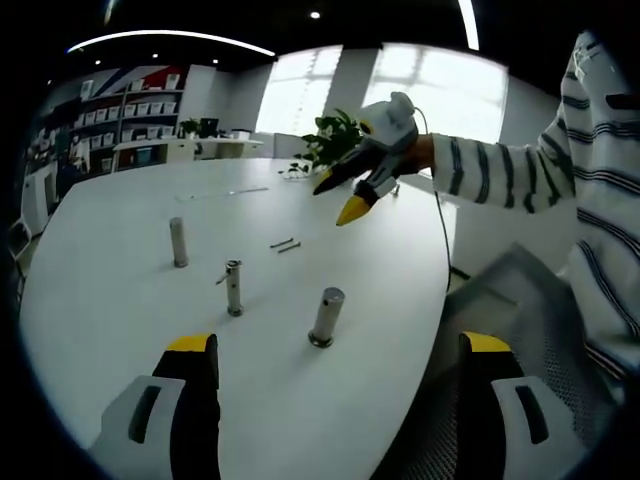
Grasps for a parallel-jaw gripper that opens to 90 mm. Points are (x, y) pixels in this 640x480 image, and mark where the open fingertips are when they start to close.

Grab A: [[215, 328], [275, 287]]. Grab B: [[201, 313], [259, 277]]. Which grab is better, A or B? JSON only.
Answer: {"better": "B", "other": "misses"}

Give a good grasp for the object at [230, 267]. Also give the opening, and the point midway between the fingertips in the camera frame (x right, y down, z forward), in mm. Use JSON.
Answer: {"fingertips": [[215, 275], [252, 304]], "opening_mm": 58, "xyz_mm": [-101, 44, 190]}

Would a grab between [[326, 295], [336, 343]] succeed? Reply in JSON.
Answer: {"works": true}

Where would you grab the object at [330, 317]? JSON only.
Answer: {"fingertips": [[302, 317], [348, 316]]}

